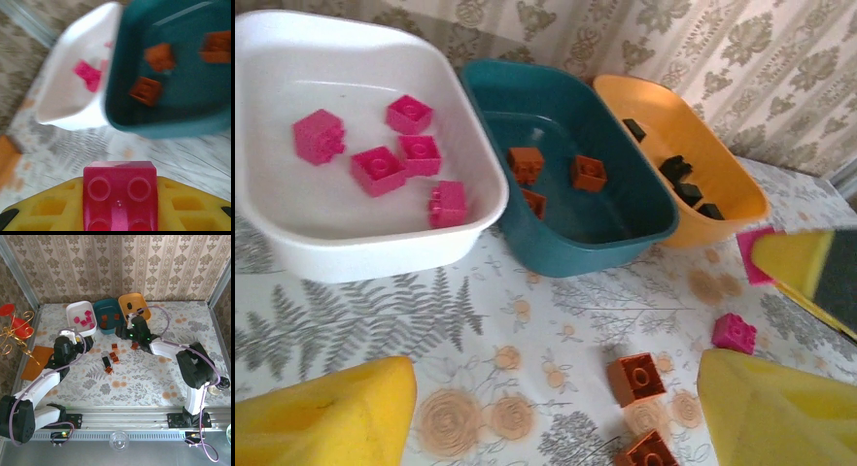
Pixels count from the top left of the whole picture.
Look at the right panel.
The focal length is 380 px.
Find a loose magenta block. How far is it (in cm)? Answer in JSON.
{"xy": [734, 332], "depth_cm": 34.5}
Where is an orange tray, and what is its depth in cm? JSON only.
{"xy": [721, 228], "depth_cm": 38.9}
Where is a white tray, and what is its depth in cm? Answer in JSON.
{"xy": [333, 258], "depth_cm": 21.7}
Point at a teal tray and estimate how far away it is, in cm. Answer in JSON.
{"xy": [585, 254], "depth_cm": 28.5}
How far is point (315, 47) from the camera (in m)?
0.334
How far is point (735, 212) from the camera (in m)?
0.465
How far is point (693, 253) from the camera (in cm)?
43.4
